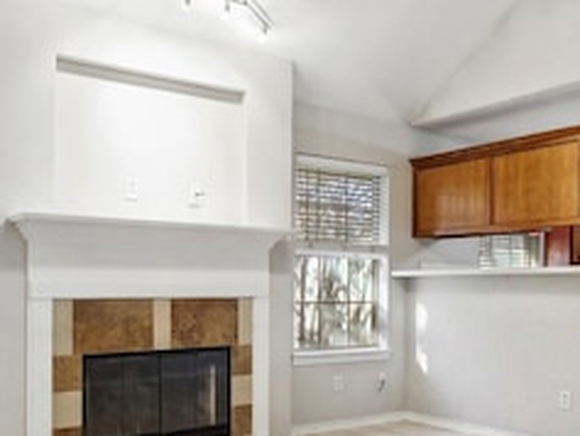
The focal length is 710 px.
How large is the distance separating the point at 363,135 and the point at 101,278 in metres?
2.77

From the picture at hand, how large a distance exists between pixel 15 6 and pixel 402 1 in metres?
2.53

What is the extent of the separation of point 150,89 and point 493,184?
283 cm

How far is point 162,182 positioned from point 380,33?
198 cm

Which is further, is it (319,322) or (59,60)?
(319,322)

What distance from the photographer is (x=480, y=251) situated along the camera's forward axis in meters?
6.84

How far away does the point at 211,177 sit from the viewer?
5107 mm

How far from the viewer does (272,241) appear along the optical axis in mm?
5107

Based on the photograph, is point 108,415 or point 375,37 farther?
point 375,37

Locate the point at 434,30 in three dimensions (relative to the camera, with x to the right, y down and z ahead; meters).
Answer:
(1.15, -1.44, 5.55)

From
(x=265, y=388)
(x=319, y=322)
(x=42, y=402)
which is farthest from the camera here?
(x=319, y=322)

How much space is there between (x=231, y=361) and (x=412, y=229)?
2399mm

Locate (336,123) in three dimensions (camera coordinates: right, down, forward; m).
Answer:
(0.43, -0.79, 6.13)

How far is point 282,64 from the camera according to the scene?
17.7ft

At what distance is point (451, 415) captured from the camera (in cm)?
587

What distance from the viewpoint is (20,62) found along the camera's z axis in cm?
441

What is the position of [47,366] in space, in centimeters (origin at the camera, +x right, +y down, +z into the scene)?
(-139, 88, 429)

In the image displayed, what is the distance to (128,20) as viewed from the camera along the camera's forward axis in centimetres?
479

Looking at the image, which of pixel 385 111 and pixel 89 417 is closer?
pixel 89 417

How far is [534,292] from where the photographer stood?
5219mm

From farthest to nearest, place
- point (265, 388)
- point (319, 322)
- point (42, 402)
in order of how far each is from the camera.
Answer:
1. point (319, 322)
2. point (265, 388)
3. point (42, 402)

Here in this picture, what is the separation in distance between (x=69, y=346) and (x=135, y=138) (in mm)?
1391

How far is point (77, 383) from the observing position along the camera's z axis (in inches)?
173
